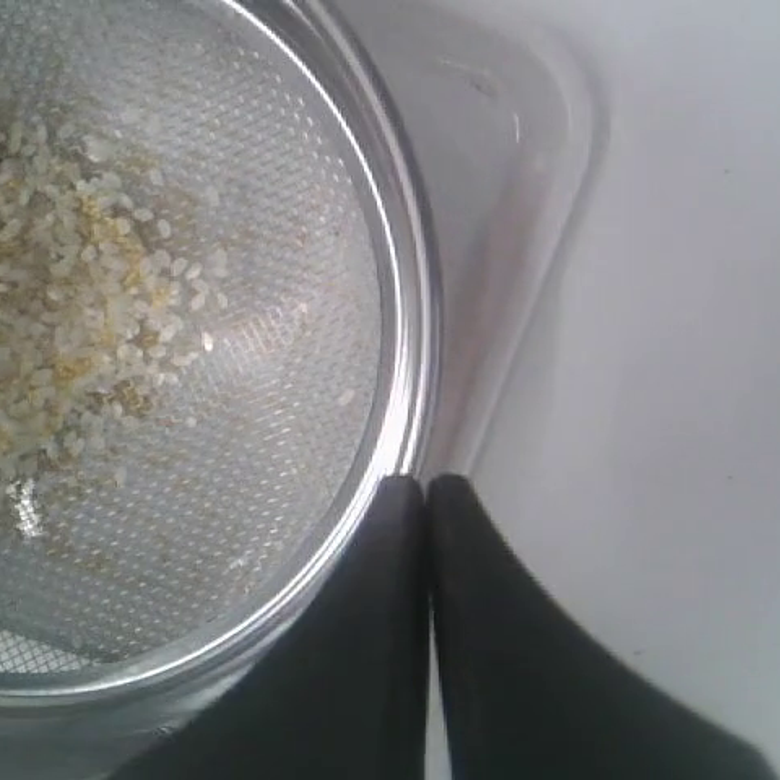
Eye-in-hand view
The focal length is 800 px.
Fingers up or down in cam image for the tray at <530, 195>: Up.
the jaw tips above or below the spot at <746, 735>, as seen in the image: Above.
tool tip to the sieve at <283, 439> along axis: 9 centimetres.
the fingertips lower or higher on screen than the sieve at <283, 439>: Lower.
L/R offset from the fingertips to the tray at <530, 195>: Right: 3 centimetres.
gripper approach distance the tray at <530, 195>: 12 centimetres.
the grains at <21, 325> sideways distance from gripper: Left: 10 centimetres.
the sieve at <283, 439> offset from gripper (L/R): Left: 3 centimetres.
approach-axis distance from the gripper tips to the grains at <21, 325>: 10 centimetres.
